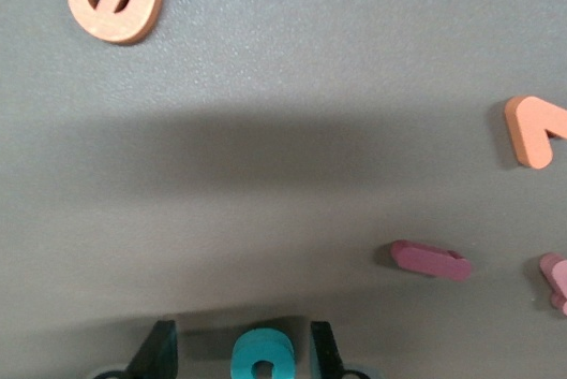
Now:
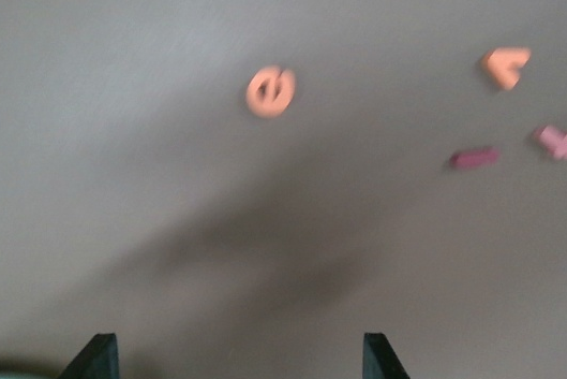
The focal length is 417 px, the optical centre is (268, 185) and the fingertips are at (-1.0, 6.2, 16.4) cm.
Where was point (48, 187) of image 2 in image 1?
out of view
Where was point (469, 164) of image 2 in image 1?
[419, 265]
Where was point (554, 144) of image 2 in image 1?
out of view
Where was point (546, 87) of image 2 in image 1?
out of view
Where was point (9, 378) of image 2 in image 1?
out of view
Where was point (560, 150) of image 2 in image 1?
out of view
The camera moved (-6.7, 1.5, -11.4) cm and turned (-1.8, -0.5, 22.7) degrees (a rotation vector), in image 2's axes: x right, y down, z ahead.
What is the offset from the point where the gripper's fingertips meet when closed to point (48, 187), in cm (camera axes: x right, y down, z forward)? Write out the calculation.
Match in image 1: out of view, so can't triangulate
Depth: about 23.9 cm
Right of the camera = (x - centre x) * depth / focal length = (48 - 268) * 23.9 / 417 = -12.6 cm
Down from the camera = (y - centre y) * depth / focal length = (187 - 185) * 23.9 / 417 = 0.1 cm
Offset = (right, down, depth) - fingertips = (-12.6, 0.1, 23.9) - (-1.0, 6.2, 16.4) = (-11.6, -6.1, 7.5) cm
Would closing now pinch that exact spot? no
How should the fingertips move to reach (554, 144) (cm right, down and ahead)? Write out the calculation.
Match in image 1: out of view, so can't triangulate
Depth: about 26.8 cm
Right of the camera: about 18.7 cm
Down from the camera: about -2.6 cm
Offset = (right, down, depth) - fingertips = (18.7, -2.6, 26.8) - (-1.0, 6.2, 16.4) = (19.7, -8.8, 10.4) cm
Would closing now pinch that exact spot? no
